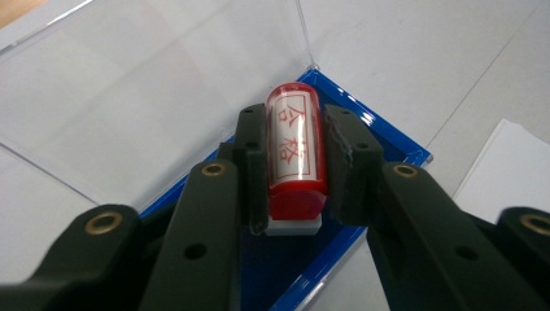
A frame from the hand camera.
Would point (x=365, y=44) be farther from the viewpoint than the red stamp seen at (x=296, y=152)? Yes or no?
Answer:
yes
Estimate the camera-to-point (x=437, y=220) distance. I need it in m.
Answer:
0.062 meters
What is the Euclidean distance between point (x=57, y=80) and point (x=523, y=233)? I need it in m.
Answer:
0.147 meters
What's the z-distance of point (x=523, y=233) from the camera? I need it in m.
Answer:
0.060 meters
